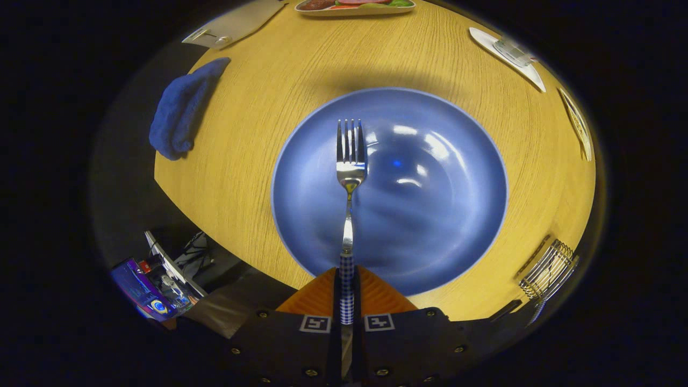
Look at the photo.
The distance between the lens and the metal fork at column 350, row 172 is 13.9 cm.
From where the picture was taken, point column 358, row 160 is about 13.7 cm away.
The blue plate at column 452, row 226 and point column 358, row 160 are 11.2 cm apart.
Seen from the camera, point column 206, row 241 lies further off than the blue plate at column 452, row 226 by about 93.2 cm.
